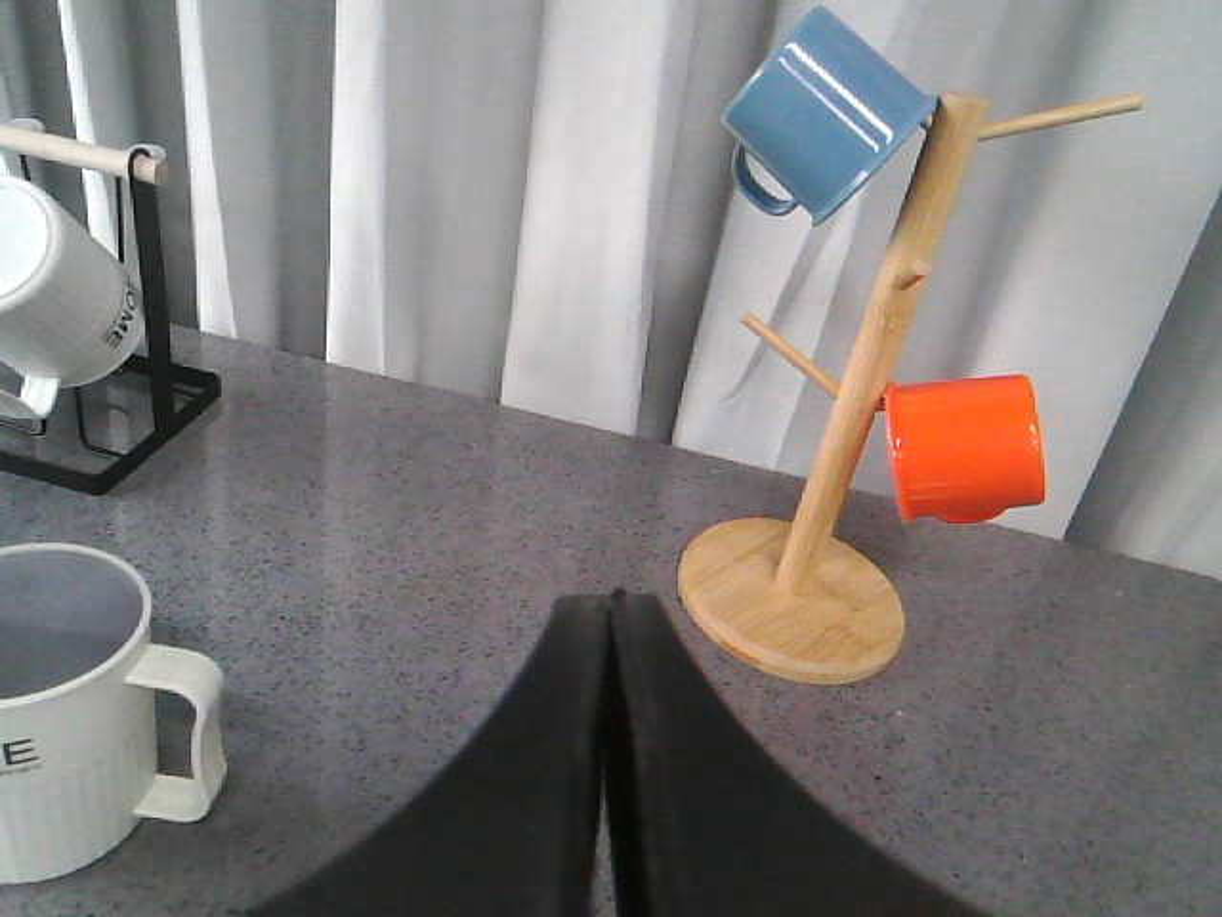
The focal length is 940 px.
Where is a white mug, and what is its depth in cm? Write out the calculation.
Pixel: (100, 744)
Opposite edges: (113, 556), (113, 847)
Size in the image = 847 − 556 = 291 px
Real size ≈ 11.0 cm
Distance from the camera = focal length × real size ÷ size in the image = 940 × 11.0 ÷ 291 = 35.5 cm
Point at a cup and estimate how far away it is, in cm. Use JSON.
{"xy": [825, 109], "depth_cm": 39.8}
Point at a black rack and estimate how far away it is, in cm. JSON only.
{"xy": [180, 390], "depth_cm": 63.0}
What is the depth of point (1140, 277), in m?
0.552
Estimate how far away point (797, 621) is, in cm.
52.5
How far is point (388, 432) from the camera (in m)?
0.640
